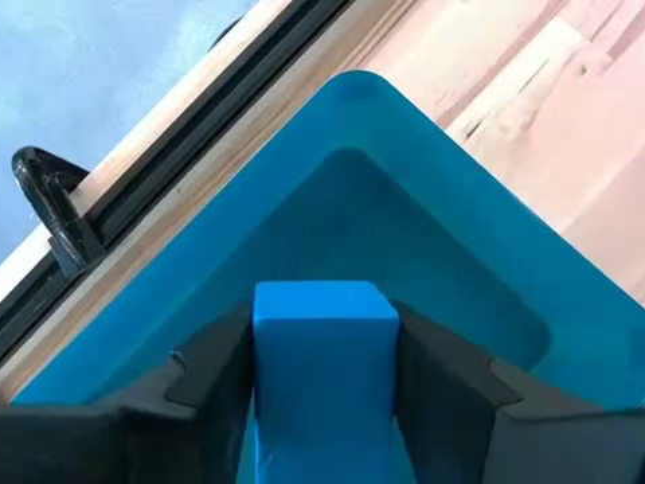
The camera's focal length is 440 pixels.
Tell me the gap between the fingertips and the blue block at (324,352). Answer in centimeters.
2
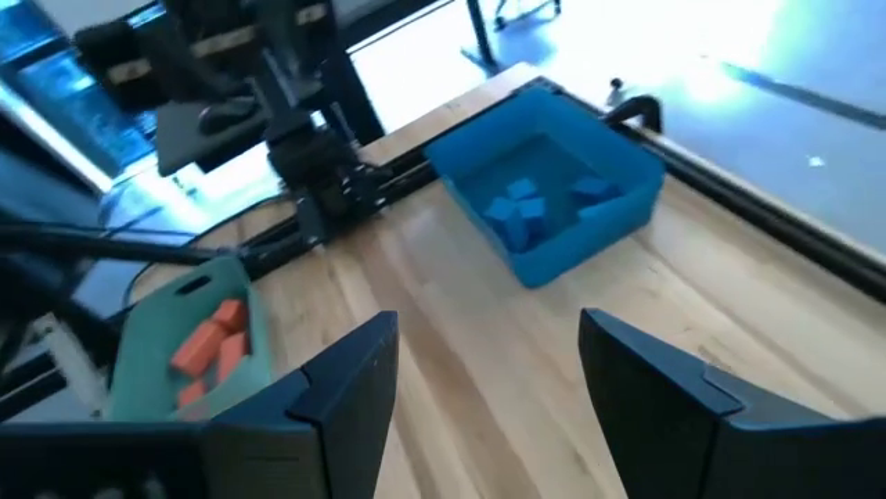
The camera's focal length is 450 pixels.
Tell me the gap between the fingertips and the blue blocks at (533,208). Answer in centimeters.
42
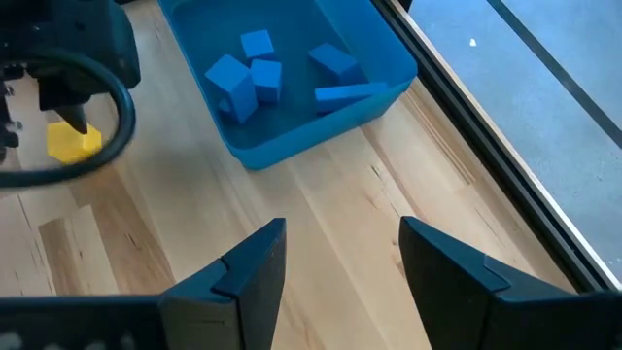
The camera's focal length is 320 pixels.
Tell me the gap between the fingertips and the blue bin at (291,136). Answer in centimeters.
17
